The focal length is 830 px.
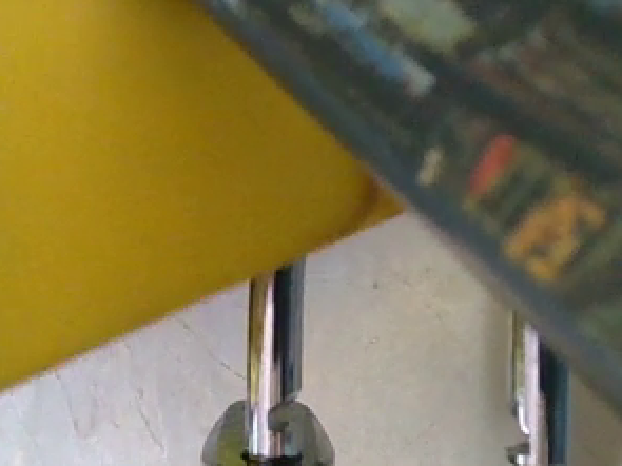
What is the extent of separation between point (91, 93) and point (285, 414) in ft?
0.119

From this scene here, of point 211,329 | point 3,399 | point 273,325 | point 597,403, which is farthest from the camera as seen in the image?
point 3,399

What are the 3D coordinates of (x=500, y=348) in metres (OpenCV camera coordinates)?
(0.026, 0.016, 0.115)

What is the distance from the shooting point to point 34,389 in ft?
0.647

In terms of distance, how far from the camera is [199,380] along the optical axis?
0.156m

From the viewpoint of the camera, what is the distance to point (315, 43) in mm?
46

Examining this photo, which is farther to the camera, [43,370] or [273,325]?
[273,325]

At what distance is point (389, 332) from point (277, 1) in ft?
0.283

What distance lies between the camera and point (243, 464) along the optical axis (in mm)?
72

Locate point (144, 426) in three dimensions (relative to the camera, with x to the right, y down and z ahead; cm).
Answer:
(-3.4, 3.9, 16.7)

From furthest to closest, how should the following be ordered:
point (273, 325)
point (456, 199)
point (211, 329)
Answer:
point (211, 329) > point (273, 325) > point (456, 199)

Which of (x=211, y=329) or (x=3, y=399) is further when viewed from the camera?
(x=3, y=399)

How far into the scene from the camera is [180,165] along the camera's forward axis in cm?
5.6

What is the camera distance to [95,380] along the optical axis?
18.0cm

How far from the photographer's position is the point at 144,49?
0.175 ft

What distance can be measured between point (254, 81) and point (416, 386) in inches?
2.99

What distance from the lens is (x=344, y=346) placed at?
0.436ft

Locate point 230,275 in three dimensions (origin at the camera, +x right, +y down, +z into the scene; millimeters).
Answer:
(-6, 3, 59)

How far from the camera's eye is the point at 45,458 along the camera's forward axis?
19.1cm

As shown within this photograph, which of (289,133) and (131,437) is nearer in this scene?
(289,133)

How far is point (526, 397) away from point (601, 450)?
11 mm
